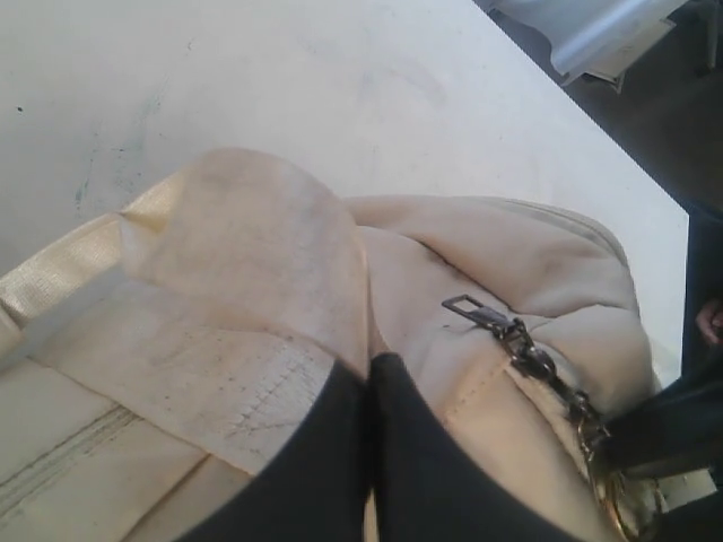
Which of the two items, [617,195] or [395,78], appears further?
[617,195]

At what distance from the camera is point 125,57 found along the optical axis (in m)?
0.342

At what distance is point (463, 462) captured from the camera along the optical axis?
3.03 inches

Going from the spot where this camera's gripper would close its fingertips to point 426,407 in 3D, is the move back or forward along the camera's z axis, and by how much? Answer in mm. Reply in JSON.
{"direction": "back", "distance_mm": 26}

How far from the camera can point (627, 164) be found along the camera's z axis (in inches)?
23.99

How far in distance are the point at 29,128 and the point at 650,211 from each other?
0.570 metres

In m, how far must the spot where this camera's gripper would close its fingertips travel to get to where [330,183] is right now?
0.281

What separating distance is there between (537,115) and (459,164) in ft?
0.461

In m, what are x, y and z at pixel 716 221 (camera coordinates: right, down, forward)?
(0.584, -0.039, 0.919)

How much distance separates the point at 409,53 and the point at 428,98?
4.6cm

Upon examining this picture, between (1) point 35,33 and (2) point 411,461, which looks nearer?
(2) point 411,461

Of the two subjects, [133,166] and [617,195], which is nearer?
[133,166]

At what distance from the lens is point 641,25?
71.25 inches

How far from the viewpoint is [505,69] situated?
55.9 cm

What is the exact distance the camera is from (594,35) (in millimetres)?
1785

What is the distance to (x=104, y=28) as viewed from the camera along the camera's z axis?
341mm

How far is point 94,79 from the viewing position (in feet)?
1.069

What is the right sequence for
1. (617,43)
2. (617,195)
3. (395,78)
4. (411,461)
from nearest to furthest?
(411,461)
(395,78)
(617,195)
(617,43)

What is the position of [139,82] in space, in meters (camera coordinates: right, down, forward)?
(-0.133, -0.099, 0.340)

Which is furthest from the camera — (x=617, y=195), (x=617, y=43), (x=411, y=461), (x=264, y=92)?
(x=617, y=43)

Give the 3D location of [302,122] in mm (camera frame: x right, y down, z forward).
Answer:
(-41, -88, 396)

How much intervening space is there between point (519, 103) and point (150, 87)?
1.162ft

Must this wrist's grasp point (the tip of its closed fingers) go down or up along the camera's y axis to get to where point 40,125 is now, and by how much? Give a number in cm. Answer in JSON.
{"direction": "up", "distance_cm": 9.6}

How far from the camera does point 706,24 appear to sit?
2974 mm

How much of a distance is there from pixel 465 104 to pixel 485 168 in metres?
0.066

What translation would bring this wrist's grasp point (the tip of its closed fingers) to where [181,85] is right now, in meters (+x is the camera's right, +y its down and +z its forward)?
(-0.115, -0.134, 0.235)

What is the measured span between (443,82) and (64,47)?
0.996 ft
